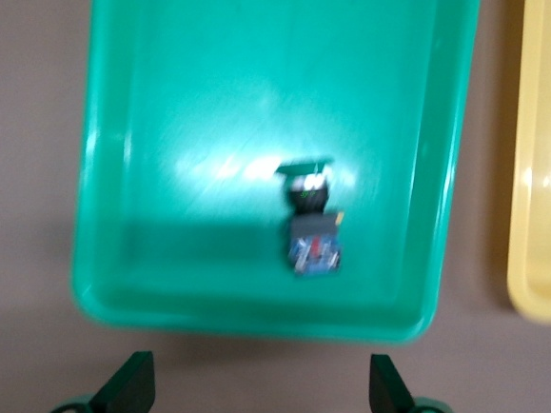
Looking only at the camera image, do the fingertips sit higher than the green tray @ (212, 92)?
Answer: no
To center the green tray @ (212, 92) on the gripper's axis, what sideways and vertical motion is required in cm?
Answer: left: 4.3, then up: 14.5
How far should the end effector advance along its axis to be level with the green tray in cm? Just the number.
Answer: 11.5
